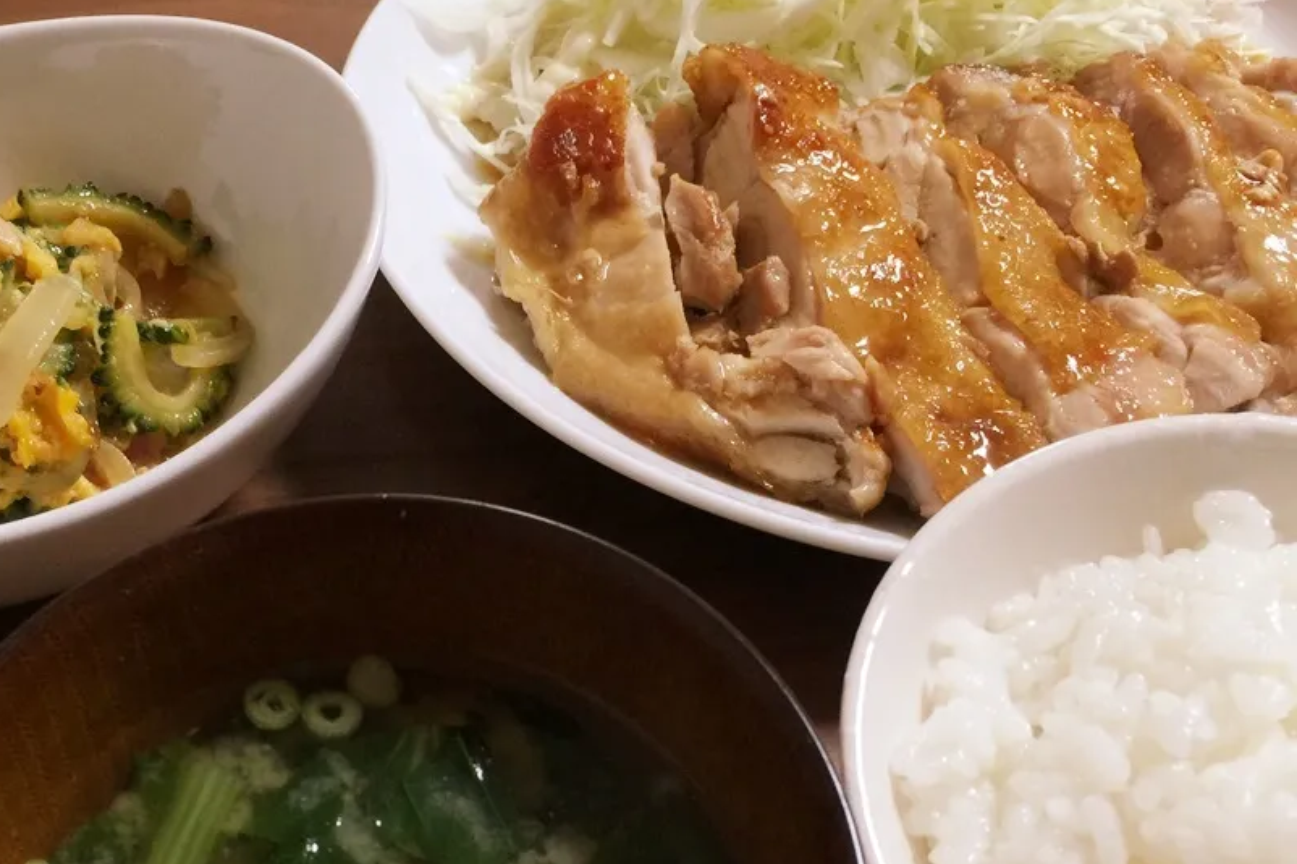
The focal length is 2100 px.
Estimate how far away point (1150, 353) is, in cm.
30.2
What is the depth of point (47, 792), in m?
0.229
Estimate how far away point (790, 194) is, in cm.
30.7
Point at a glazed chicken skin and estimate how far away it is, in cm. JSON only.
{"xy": [853, 267], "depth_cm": 30.1}
